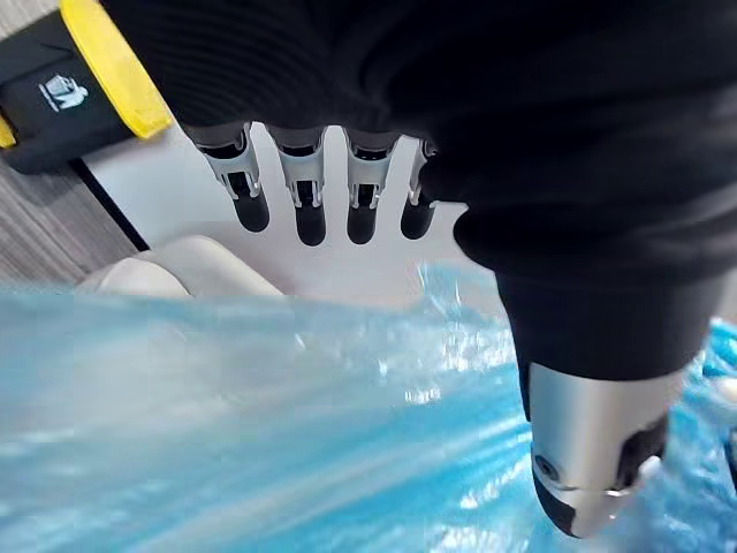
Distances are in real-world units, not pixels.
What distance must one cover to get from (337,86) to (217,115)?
26mm

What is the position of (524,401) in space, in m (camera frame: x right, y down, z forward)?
(0.032, 0.025, 0.076)

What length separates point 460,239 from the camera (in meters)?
0.063

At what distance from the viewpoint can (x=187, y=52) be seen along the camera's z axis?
5.2 cm

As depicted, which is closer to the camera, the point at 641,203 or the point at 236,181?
the point at 641,203

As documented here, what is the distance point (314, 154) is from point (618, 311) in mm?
149

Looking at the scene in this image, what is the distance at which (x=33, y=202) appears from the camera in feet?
3.218

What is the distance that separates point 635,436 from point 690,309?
0.029m

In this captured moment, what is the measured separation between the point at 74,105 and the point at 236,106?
1.186 m

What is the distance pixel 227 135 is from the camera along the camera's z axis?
3.65 inches

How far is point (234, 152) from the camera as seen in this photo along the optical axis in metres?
0.132

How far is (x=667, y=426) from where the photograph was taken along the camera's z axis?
65 millimetres

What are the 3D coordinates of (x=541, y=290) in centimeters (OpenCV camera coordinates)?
(2.6, 0.1, 5.5)

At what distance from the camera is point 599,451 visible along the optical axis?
0.063m

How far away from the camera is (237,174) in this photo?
0.146m

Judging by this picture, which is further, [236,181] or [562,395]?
[236,181]

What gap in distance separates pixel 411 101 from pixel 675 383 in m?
0.058

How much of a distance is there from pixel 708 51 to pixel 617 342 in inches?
1.34

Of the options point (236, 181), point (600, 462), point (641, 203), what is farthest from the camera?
point (236, 181)

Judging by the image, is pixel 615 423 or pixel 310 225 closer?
pixel 615 423

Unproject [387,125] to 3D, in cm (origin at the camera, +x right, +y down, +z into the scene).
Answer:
(0.1, -2.5, 5.5)

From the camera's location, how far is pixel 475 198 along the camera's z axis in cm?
5.3

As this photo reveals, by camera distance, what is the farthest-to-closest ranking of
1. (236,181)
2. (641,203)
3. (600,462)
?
(236,181)
(600,462)
(641,203)
